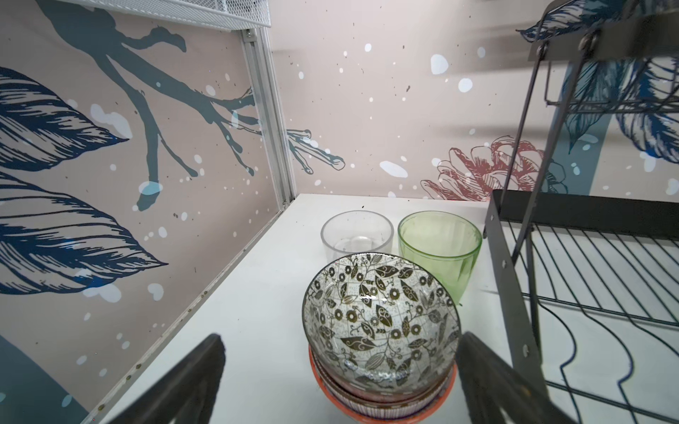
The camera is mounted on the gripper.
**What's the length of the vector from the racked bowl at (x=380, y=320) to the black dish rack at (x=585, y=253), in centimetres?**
I'd say 28.8 centimetres.

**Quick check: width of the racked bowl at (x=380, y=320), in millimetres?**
About 111 millimetres.

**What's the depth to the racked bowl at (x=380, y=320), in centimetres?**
It's 22.2 centimetres away.

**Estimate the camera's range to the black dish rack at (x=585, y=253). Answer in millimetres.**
Around 301 millimetres.

